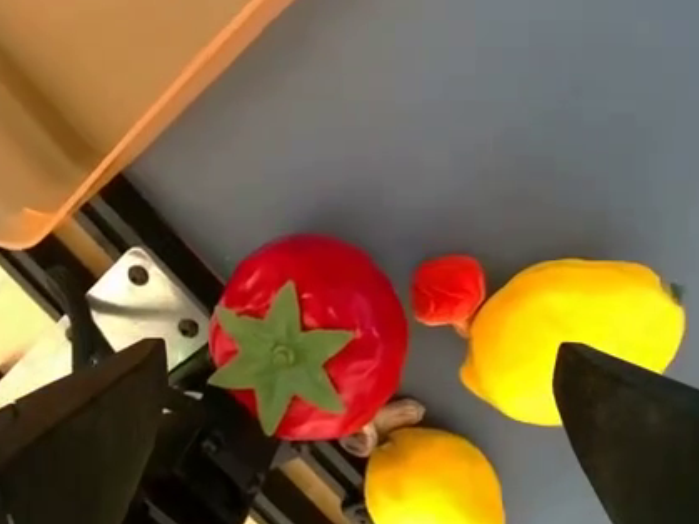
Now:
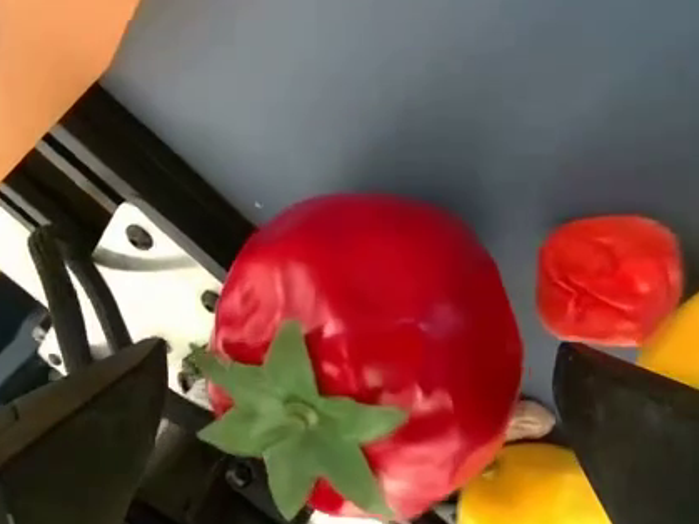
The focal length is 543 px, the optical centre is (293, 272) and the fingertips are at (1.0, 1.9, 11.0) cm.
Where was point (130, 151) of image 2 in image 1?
[140, 221]
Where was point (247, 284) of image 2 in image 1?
[253, 275]
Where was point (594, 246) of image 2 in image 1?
[442, 270]
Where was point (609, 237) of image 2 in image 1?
[450, 266]
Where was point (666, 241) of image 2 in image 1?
[477, 268]
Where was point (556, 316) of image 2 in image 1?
[424, 310]
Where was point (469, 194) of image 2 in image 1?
[368, 243]
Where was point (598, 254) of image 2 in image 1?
[444, 274]
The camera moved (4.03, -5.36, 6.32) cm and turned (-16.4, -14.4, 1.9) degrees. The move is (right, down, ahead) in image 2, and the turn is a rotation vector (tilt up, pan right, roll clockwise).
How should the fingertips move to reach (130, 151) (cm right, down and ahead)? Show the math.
In image 1: (140, 221)
Lens distortion: small
With the camera's turn undone = (140, 221) rotated by (16.4, 14.4, -1.9) degrees = (271, 63)
Disparity in x = 271 − 130 = 141 px
Pixels from centre = 271 − 293 = -22 px
Depth = (focal length × move right − pixels from centre × move ahead) / disparity = (543 × 4.03 − (-22) × 6.32) / 141 = (2188.29 − (-139.04)) / 141 = 2327.33 / 141 = 16.5 cm
Right of the camera = (x − centre x) × depth / focal length = (130 − 293) × 16.5 / 543 = -5.0 cm
Down from the camera = (y − centre y) × depth / focal length = (151 − 272) × 16.5 / 543 = -3.7 cm
Offset = (right, down, depth) − fingertips = (-5.0, -3.7, 16.5) − (1.0, 1.9, 11.0) = (-6.0, -5.6, 5.5) cm
Between the fingers? no
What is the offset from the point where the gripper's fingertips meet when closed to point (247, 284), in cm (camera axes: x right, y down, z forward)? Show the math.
In image 1: (253, 275)
Lens distortion: small
With the camera's turn undone = (253, 275) rotated by (16.4, 14.4, -1.9) degrees = (390, 113)
Disparity in y = 113 − 284 = -171 px
Pixels from centre = 113 − 272 = -159 px
Depth = (focal length × move down − pixels from centre × move ahead) / disparity = (543 × (-5.36) − (-159) × 6.32) / (-171) = (-2910.48 − (-1004.88)) / (-171) = -1905.6 / (-171) = 11.1 cm
Right of the camera = (x − centre x) × depth / focal length = (247 − 293) × 11.1 / 543 = -0.9 cm
Down from the camera = (y − centre y) × depth / focal length = (284 − 272) × 11.1 / 543 = 0.2 cm
Offset = (right, down, depth) − fingertips = (-0.9, 0.2, 11.1) − (1.0, 1.9, 11.0) = (-1.9, -1.7, 0.1) cm
Between the fingers? maybe
